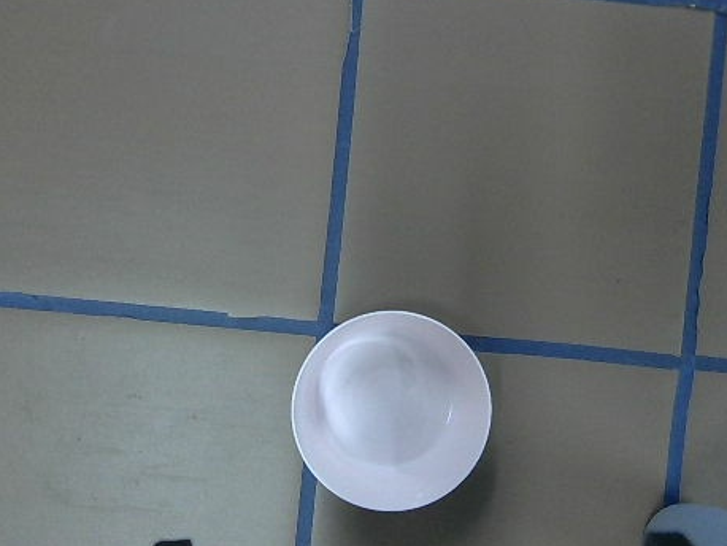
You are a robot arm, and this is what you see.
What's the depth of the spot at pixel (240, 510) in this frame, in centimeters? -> Roughly 47.6cm.
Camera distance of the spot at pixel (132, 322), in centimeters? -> Looks like 47.5cm.
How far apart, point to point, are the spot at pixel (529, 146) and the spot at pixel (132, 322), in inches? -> That's roughly 11.2in.
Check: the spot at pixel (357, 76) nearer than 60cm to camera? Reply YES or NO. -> YES
